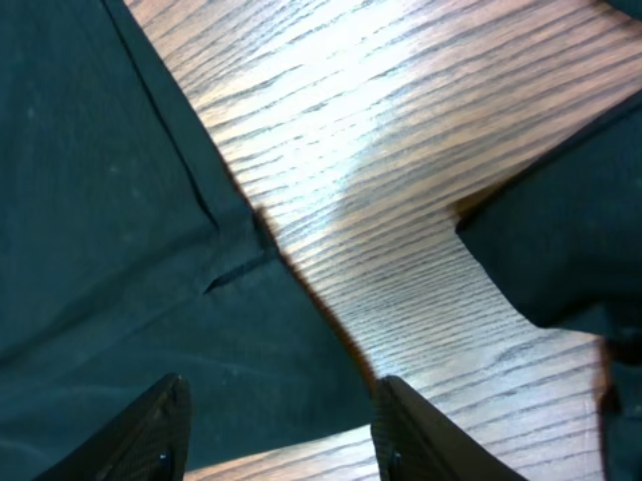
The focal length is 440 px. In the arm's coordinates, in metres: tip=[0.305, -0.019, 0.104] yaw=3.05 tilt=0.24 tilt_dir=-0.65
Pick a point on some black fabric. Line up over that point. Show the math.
Black fabric: pixel (74, 273)
Where the gripper would land: (332, 242)
Error right in the picture ~ -0.143 m
Error up in the picture ~ -0.028 m
Picture right, in the arm's axes = (cos(yaw), sin(yaw)) = (cos(3.05), sin(3.05)) = (-0.996, 0.091)
Picture up, in the arm's axes = (-sin(yaw), cos(yaw)) = (-0.091, -0.996)
Move = error right * picture right + error up * picture up = -0.143 * (-0.996, 0.091) + (-0.028) * (-0.091, -0.996) = (0.145, 0.015) m
New position = tip + move = (0.305, -0.019) + (0.145, 0.015) = (0.450, -0.004) m
Length of the move = sqrt(0.145**2 + 0.015**2) = 0.146 m
Lined up already (within 0.02 m)? 0.146 >= 0.02, so no
